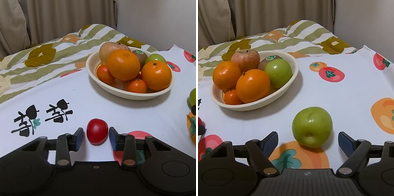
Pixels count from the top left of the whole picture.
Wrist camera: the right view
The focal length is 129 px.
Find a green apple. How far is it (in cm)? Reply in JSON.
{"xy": [312, 126], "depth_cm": 14.6}
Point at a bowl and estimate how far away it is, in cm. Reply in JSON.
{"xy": [253, 106], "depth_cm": 18.8}
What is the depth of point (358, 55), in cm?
35.0
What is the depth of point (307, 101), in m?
0.230
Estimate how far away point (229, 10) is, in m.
0.696
